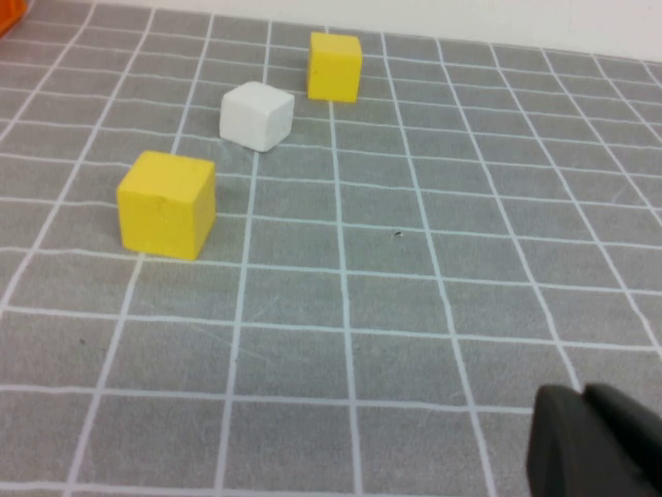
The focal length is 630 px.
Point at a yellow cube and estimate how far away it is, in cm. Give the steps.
Position in the image: (167, 194)
Edge pixels: (157, 253), (174, 155)
Span in pixels = √((174 − 157)² + (253 − 155)²) = 99 px
Actual span ≈ 4.9 cm
Depth = focal length × actual span ÷ span in pixels = 630 × 4.9 ÷ 99 = 31.2 cm
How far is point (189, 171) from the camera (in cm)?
30.7
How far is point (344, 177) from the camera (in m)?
0.391
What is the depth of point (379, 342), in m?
0.290
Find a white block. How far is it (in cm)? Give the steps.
Position in the image: (256, 111)
Edge pixels: (221, 104), (291, 127)
Span in pixels = √((291 − 221)² + (127 − 104)²) = 74 px
Actual span ≈ 4.8 cm
Depth = focal length × actual span ÷ span in pixels = 630 × 4.8 ÷ 74 = 40.9 cm
